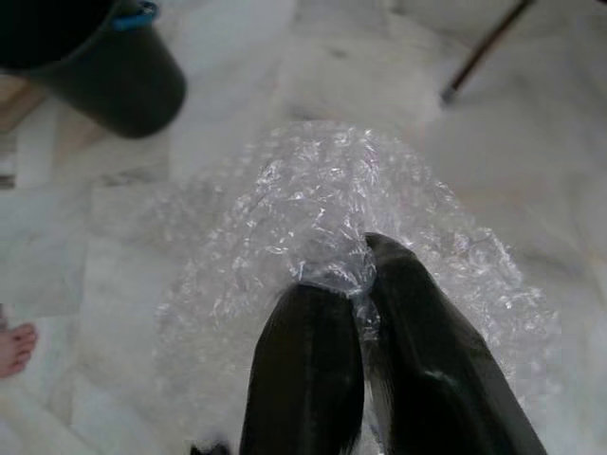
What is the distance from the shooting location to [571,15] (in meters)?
0.826

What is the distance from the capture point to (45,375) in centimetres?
80.2

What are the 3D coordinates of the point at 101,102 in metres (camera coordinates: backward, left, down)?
(-0.778, 0.415, -0.249)

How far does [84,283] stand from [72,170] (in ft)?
0.940

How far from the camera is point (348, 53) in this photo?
852mm

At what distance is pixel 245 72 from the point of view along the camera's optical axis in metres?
0.893

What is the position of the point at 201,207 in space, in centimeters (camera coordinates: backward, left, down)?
(-82.4, 22.1, -3.9)

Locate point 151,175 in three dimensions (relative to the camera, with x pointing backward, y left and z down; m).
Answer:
(-0.874, 0.350, -0.112)

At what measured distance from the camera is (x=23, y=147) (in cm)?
97.7

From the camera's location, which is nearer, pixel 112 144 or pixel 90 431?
pixel 90 431

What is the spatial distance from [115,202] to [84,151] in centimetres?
17.5

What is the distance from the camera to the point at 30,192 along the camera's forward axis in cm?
93.3

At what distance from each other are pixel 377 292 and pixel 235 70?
3.044 ft

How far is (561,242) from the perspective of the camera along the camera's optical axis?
69.6 centimetres

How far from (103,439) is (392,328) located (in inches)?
34.43

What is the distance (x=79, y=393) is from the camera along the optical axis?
0.775 metres

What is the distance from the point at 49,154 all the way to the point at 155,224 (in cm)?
37.1

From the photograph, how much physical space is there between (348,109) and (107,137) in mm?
583

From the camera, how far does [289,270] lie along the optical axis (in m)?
0.094
